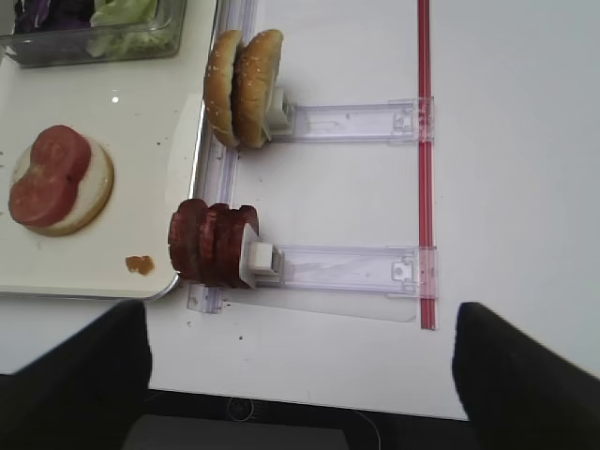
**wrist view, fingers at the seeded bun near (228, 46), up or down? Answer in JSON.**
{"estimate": "up"}

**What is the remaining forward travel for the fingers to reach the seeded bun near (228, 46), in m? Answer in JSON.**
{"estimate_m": 0.240}

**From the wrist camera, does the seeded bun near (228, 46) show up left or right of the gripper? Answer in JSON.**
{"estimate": "left"}

